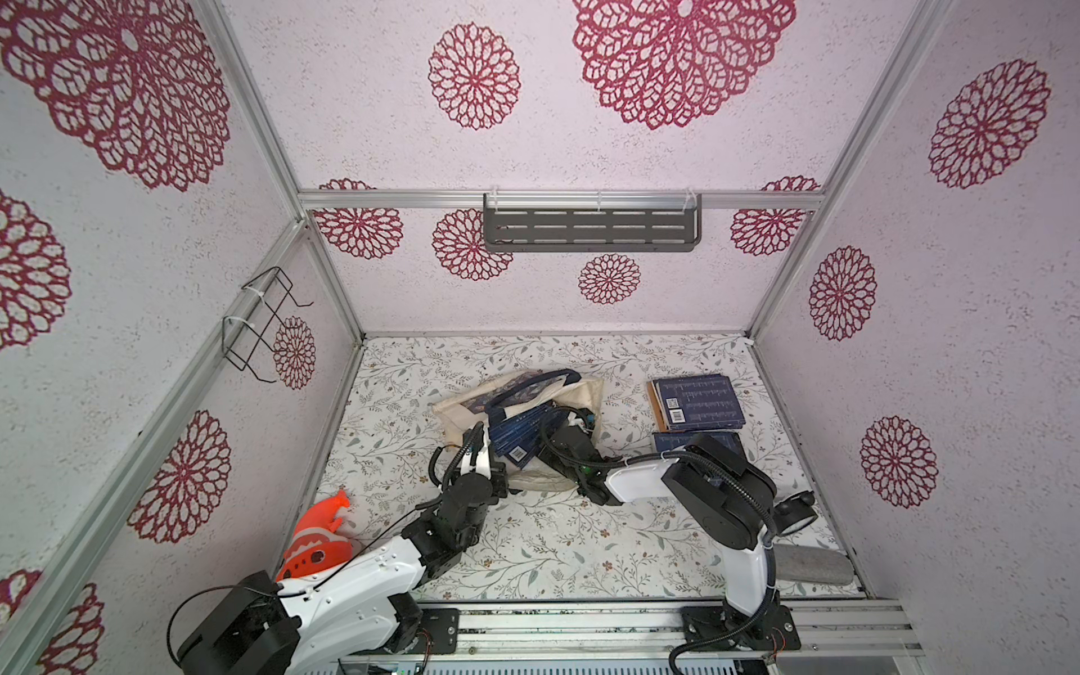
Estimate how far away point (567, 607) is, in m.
0.785
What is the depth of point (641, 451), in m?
0.993
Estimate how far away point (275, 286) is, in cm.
85.0
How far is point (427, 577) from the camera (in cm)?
60.3
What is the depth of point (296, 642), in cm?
42.3
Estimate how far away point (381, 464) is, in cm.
97.3
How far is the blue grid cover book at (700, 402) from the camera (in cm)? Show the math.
Real span ≈ 18.9 cm
Edges: (662, 404), (739, 400)
Span in pixels = √((739 - 662)² + (404 - 400)²) = 77 px
Focal length ≈ 420 px
Distance = focal length · real span / span in pixels = 420 · 18.9 / 77 = 103.1 cm
